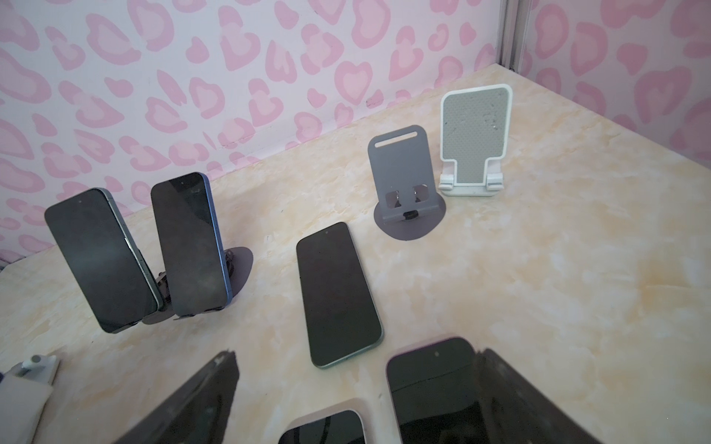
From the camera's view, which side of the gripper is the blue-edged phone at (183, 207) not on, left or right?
right

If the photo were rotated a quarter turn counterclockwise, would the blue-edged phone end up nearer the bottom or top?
bottom

